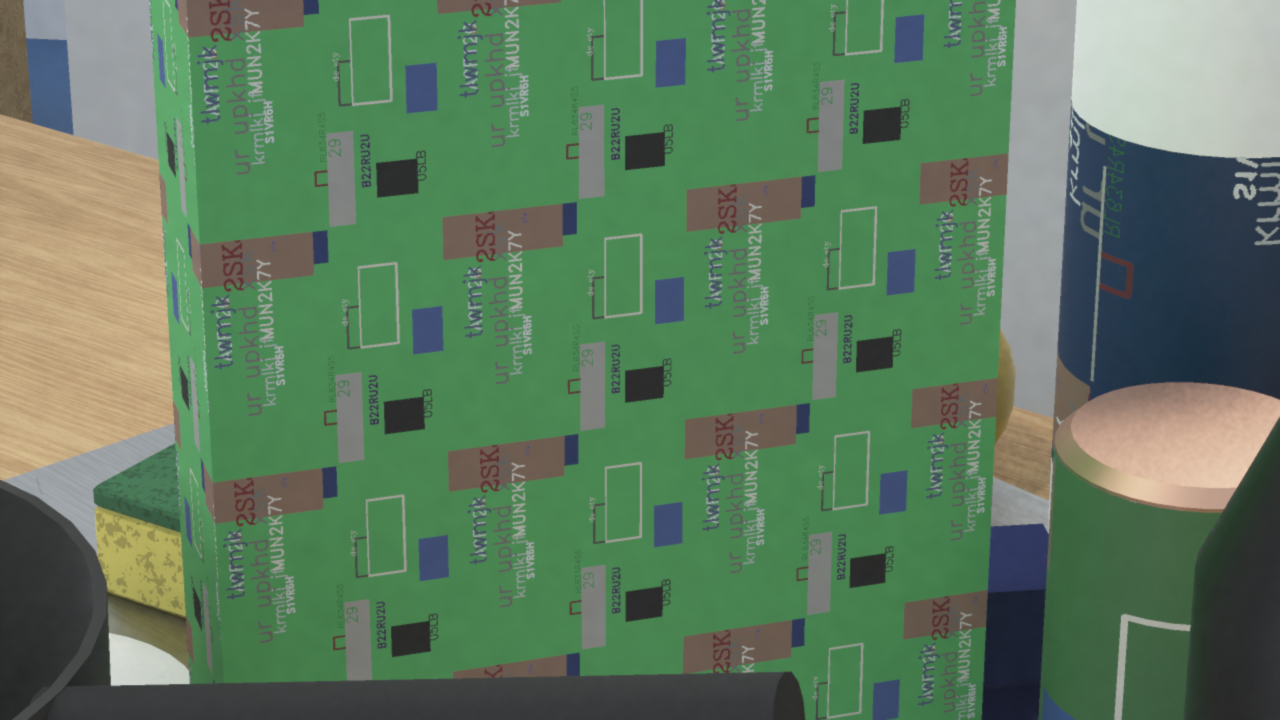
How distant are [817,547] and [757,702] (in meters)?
0.203

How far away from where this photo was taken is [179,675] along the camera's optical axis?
96.4cm

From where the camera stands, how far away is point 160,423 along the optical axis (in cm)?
113.7

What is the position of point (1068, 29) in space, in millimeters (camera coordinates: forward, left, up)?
(1350, -174, 134)

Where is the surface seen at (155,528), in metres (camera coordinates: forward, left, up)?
(0.998, 0.145, -0.051)

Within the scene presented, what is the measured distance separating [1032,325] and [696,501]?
0.579 m

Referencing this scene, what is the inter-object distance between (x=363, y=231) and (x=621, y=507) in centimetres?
10.5

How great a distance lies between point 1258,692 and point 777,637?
282 mm

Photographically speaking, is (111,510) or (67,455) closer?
(111,510)

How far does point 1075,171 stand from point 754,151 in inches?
6.98

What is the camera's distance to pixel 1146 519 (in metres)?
0.839

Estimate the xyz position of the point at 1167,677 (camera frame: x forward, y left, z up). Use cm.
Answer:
(85.4, -13.6, -8.2)

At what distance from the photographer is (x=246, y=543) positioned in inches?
32.15

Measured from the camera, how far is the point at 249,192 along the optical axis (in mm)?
782

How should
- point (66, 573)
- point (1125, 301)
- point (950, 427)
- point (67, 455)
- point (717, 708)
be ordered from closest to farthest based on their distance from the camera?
point (717, 708) < point (66, 573) < point (950, 427) < point (1125, 301) < point (67, 455)

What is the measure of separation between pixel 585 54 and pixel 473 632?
154 millimetres

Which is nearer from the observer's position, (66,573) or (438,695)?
(438,695)

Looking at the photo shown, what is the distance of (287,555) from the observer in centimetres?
82.1

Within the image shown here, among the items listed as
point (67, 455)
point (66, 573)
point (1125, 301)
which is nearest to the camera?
point (66, 573)

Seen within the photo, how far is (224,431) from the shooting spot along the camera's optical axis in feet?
2.635

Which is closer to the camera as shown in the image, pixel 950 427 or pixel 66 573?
pixel 66 573

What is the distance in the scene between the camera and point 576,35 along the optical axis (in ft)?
2.600

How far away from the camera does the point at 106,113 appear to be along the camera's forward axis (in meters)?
1.724
